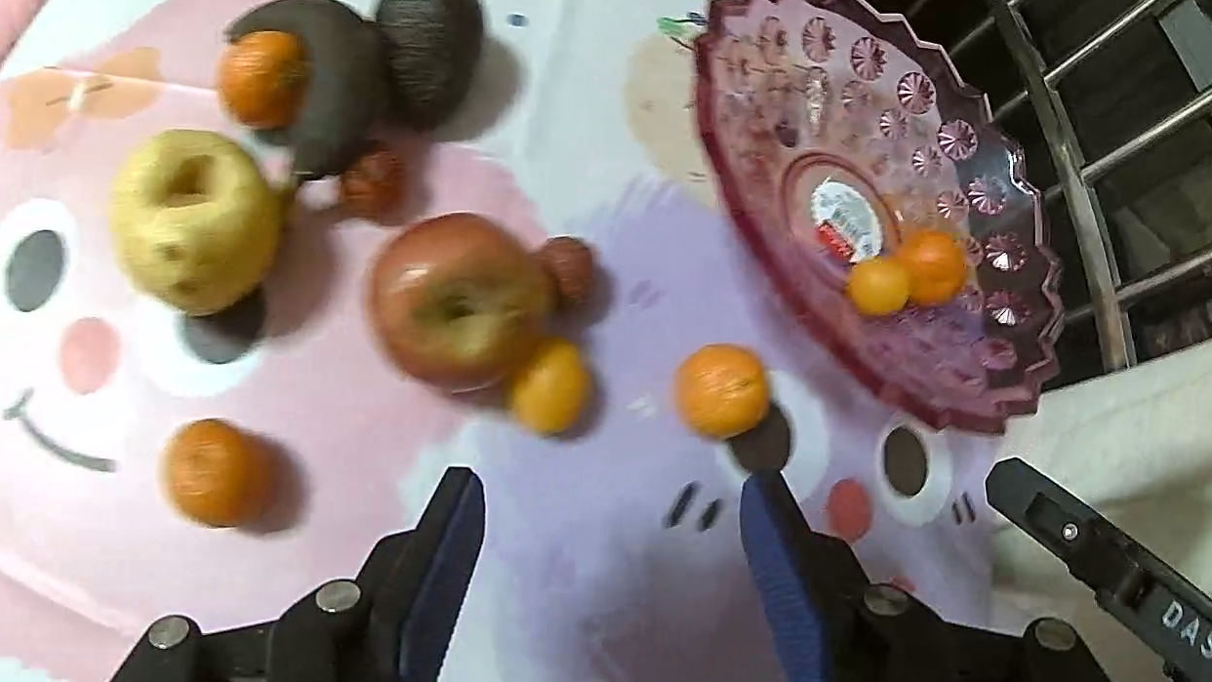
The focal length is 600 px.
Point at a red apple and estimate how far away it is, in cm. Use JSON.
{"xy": [460, 300], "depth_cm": 19.5}
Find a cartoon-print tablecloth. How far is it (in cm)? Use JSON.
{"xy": [589, 647], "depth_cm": 22.3}
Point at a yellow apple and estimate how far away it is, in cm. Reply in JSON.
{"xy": [194, 222], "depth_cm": 16.8}
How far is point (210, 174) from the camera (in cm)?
17.9
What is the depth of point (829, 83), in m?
0.340
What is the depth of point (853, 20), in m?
0.323
